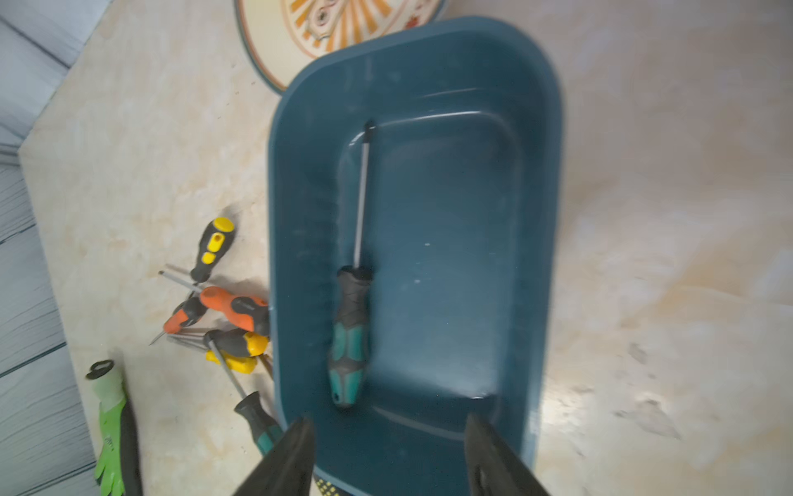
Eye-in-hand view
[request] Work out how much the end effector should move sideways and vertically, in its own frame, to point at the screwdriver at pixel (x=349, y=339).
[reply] 3.2 cm to the left / 5.3 cm down
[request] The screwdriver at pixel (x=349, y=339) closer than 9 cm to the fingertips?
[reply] no
